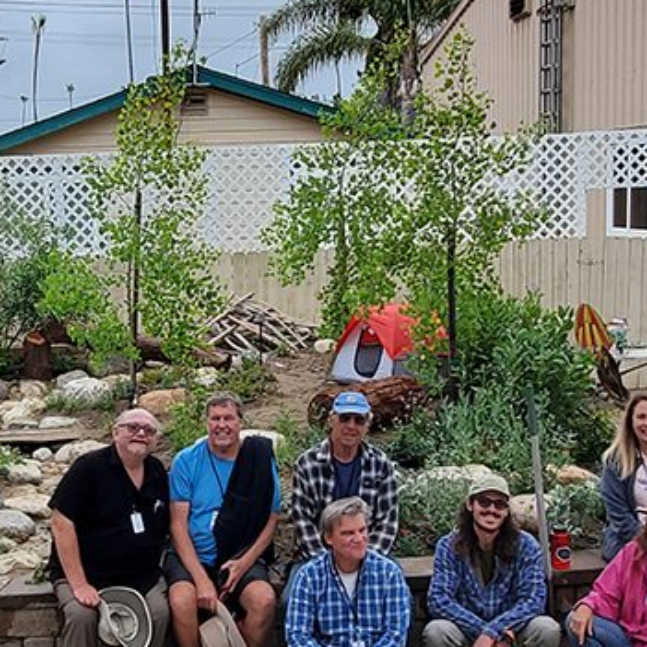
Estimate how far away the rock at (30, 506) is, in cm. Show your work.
Edges: (4, 502), (51, 509)
True span ≈ 22.1 cm
Span in pixels = sqrt((51 - 4)^2 + (509 - 502)^2) = 48 px
Focal length ≈ 1240 px
Distance = focal length * true span / span in pixels = 1240 * 22.1 / 48 = 570.9 cm
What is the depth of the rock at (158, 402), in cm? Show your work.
Edges: (135, 402), (186, 397)
True span ≈ 31.6 cm
Span in pixels = sqrt((186 - 135)^2 + (402 - 397)^2) = 51 px
Distance = focal length * true span / span in pixels = 1240 * 31.6 / 51 = 768.3 cm
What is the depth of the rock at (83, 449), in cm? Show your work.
Edges: (54, 460), (109, 444)
True span ≈ 31.2 cm
Span in pixels = sqrt((109 - 54)^2 + (460 - 444)^2) = 57 px
Distance = focal length * true span / span in pixels = 1240 * 31.2 / 57 = 678.7 cm
